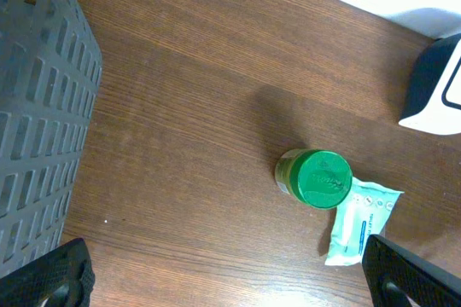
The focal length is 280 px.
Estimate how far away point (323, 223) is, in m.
0.401
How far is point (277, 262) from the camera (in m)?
0.392
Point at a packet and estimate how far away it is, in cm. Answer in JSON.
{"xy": [363, 211], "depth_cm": 38.4}
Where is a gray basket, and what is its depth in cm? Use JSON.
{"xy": [29, 60], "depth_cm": 16.0}
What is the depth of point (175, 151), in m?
0.368
